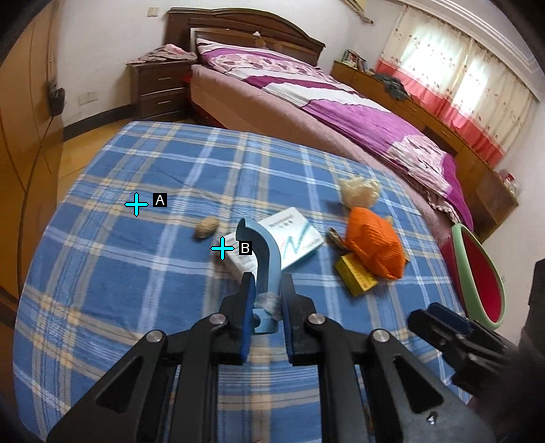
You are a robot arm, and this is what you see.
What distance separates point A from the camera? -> ~18.5 cm.
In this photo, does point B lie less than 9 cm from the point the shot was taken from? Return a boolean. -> False
